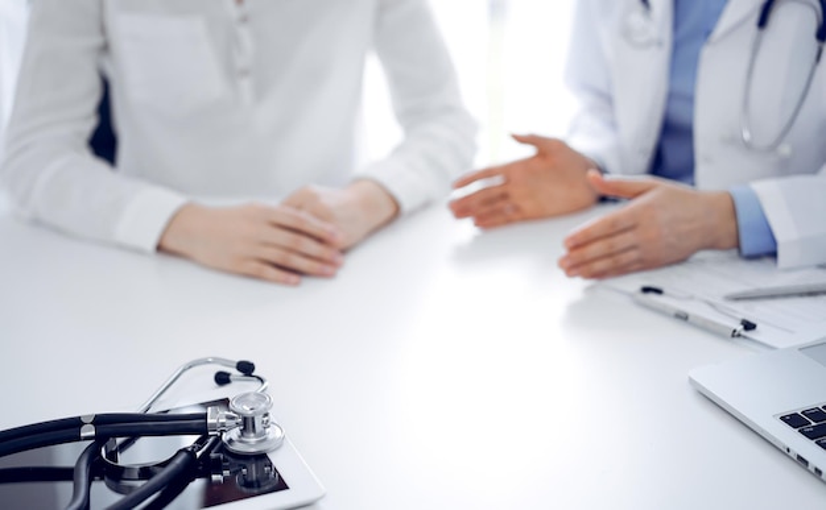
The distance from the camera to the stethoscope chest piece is 818 mm.
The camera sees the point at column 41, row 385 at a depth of 906 mm.
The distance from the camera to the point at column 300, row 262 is 1079 mm.
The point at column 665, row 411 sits 868 mm from the camera.
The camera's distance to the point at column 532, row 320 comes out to 988 mm.
